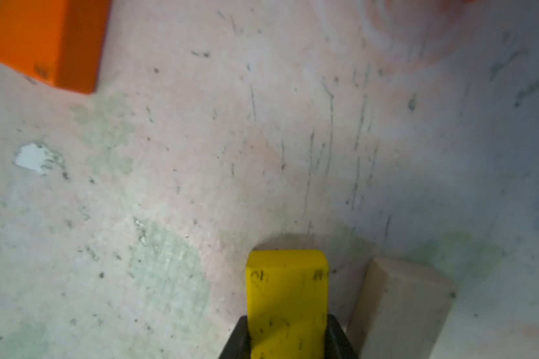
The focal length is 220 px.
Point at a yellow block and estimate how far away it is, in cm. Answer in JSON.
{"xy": [286, 278], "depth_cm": 7.5}
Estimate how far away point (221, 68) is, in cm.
7.4
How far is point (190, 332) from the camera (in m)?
0.101
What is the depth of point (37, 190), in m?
0.084
